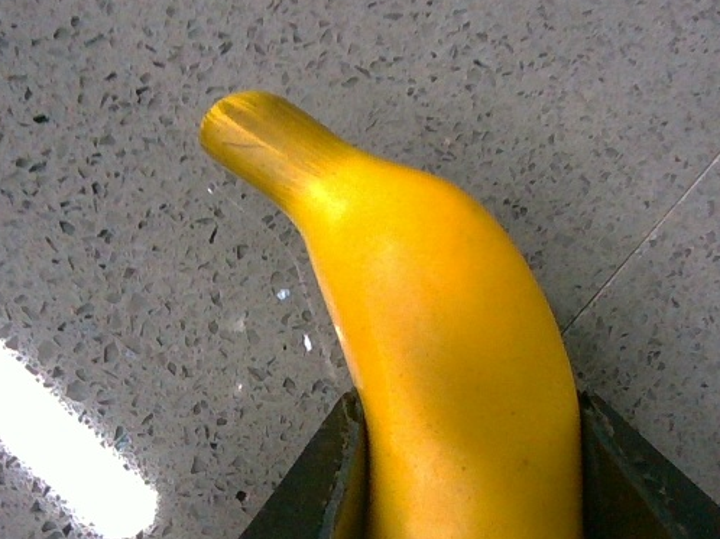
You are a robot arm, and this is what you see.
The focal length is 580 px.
Prompt: Okay, the banana seen at (441,402) versus the spot seen at (44,429): which one's closer to the camera?
Response: The banana.

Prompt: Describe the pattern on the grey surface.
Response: Small dark speckles

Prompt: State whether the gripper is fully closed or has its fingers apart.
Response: The gripper's fingers are apart, with the yellow object between them.

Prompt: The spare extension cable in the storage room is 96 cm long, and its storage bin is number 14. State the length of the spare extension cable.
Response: The spare extension cable is 96 cm long.

Prompt: Estimate the distance from the camera to point (289,145).
Response: 10.0 cm.

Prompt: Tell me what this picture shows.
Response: A yellow toy-like banana lies between two dark gripper fingers over a speckled grey surface with a bright patch of light at the lower left.

